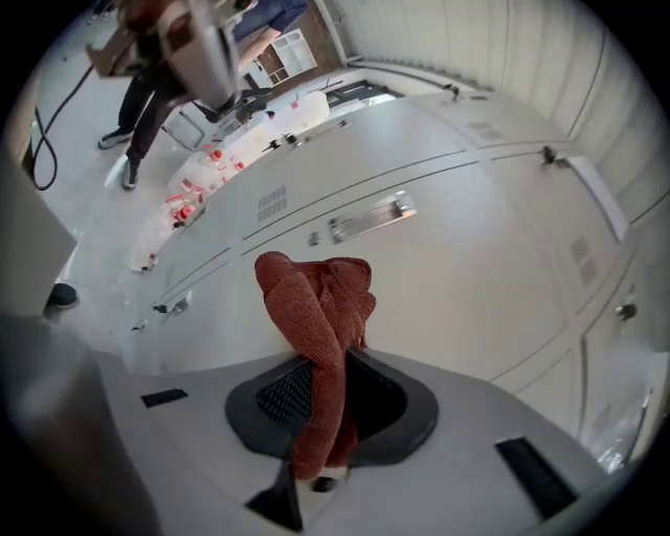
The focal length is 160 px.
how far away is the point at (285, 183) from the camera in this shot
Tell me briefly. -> I'd say 0.284 m.
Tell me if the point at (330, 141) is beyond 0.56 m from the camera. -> no
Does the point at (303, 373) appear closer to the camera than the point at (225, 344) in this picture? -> yes
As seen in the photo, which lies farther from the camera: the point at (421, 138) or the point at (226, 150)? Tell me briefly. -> The point at (226, 150) is the more distant one.
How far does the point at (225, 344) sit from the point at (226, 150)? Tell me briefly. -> That's roughly 1.573 m.
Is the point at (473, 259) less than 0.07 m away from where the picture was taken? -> no
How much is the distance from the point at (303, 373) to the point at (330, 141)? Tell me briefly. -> Best guess: 0.392 m.
